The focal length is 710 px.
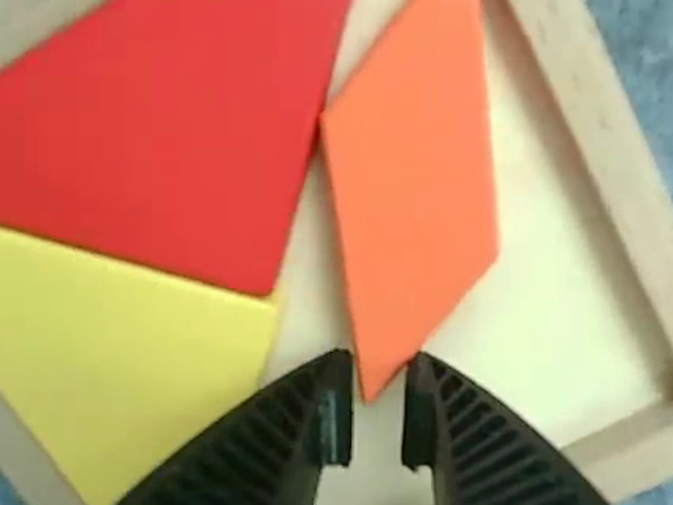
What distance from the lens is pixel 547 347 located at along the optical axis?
0.404 feet

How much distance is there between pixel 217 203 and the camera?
0.371 ft

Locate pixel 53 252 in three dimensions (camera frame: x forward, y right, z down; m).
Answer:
(0.118, -0.045, 0.000)

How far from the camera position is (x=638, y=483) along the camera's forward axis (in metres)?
0.123

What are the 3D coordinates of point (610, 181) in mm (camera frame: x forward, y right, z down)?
(109, 43, -11)

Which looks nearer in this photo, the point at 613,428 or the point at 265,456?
the point at 265,456

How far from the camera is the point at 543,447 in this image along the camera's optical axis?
0.097 metres

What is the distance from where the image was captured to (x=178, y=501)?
9.1 centimetres

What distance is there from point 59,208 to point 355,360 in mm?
54

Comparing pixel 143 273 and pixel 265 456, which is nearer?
pixel 265 456

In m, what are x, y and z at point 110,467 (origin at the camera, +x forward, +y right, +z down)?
(0.131, -0.040, 0.038)

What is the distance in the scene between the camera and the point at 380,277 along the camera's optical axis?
4.59 inches

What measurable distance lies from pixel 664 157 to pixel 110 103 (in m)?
0.088

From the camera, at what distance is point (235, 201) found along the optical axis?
11.3cm

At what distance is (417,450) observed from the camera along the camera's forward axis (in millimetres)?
111

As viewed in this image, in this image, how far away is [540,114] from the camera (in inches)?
4.37

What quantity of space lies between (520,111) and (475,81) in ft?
0.034

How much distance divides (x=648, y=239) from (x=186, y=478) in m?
0.077

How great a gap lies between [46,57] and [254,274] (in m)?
0.044

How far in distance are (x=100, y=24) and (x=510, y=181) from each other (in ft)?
0.219

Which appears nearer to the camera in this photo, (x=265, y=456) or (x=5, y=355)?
(x=265, y=456)
